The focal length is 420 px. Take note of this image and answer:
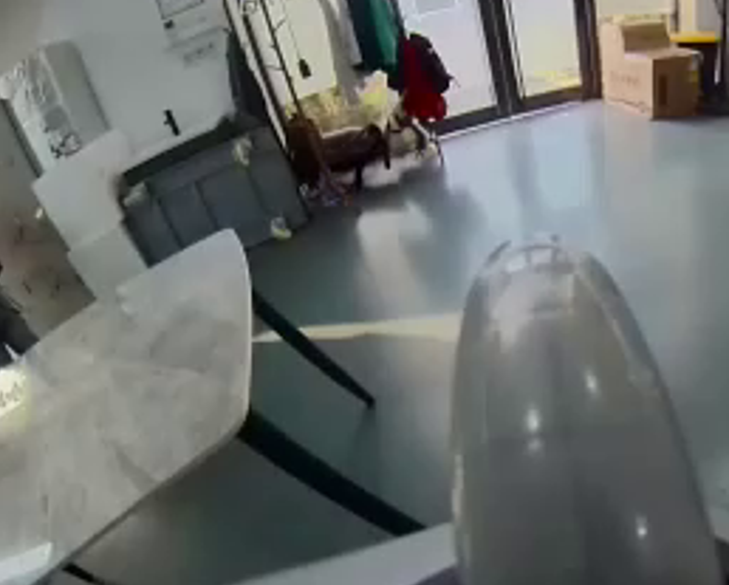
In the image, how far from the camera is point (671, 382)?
0.95 m

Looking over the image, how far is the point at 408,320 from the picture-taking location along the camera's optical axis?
1.68 meters

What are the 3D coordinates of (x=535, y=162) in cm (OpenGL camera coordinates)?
(99.3, 82.7, -245.4)

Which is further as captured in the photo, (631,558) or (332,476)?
(332,476)

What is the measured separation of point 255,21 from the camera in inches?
109.75

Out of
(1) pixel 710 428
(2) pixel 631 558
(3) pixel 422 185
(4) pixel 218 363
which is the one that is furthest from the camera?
(3) pixel 422 185

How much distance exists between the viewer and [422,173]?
2.89 meters

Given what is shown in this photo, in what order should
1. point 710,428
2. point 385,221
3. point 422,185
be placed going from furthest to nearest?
point 422,185, point 385,221, point 710,428

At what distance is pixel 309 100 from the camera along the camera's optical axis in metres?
2.95

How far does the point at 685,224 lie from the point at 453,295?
1053mm

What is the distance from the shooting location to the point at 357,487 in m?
0.69

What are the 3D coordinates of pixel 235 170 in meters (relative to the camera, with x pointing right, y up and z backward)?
(-0.789, 0.702, -2.736)

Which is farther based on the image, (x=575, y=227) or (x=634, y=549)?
(x=575, y=227)

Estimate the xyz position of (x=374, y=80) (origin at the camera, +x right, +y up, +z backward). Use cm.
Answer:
(-1.8, 142.7, -290.2)

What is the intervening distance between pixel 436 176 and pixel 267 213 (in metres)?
1.07

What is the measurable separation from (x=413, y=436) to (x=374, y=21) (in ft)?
7.58

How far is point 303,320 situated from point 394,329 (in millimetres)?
483

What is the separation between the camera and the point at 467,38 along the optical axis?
116.62 inches

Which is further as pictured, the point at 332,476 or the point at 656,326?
the point at 656,326

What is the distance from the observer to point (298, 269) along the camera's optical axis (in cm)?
241.0

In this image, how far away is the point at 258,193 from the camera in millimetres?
2785

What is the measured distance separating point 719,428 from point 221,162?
2.81m

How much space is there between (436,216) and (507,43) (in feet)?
5.75
